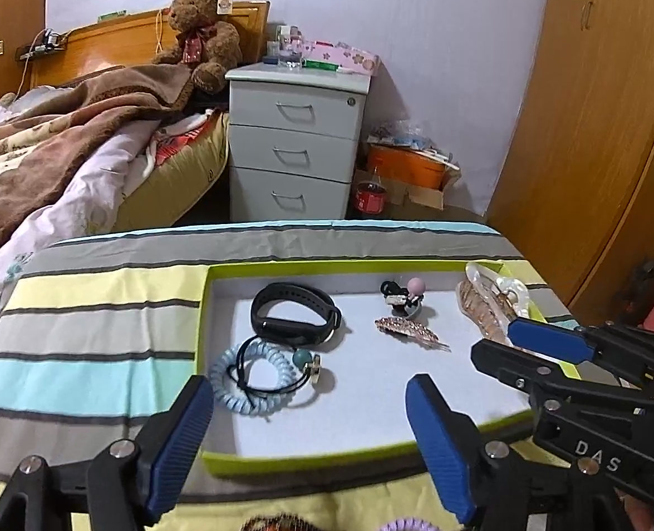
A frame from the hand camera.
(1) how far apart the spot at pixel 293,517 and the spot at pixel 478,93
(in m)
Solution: About 1.441 m, straight-line.
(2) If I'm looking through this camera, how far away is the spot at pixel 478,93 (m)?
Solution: Depth: 1.148 m.
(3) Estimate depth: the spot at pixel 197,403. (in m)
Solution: 0.094 m or so.
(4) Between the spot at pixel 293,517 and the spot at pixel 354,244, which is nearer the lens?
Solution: The spot at pixel 293,517 is the nearer one.
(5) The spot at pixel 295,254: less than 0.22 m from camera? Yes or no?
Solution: No
